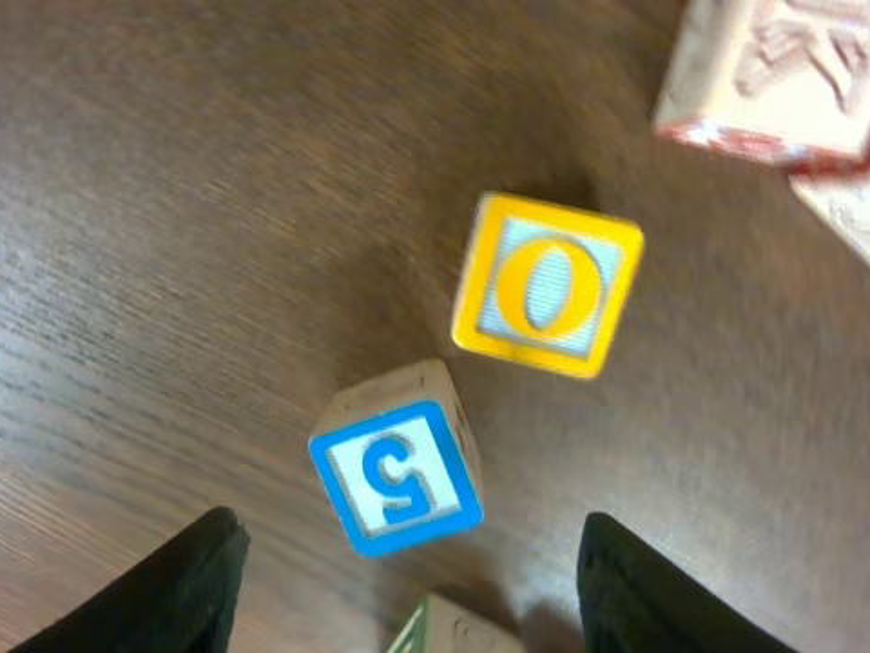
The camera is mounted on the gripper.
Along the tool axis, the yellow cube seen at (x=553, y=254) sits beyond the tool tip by 4 centimeters.
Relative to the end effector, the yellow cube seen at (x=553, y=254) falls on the right.
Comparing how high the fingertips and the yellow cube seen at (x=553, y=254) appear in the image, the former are lower.
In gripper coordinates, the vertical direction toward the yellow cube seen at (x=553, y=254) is up.
